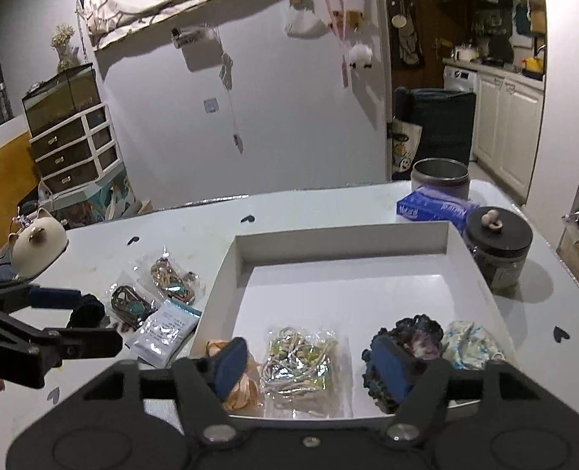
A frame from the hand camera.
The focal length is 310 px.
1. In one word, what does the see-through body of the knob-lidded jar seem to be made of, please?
Glass
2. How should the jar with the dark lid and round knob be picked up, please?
By its body, keeping it upright
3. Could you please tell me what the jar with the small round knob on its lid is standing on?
The white table
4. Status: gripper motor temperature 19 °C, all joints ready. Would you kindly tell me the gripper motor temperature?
19 °C
5. If you measured from the camera, how much farther would pixel (122, 160) be than the black-lidded jar located at (497, 243)?
95.1 centimeters
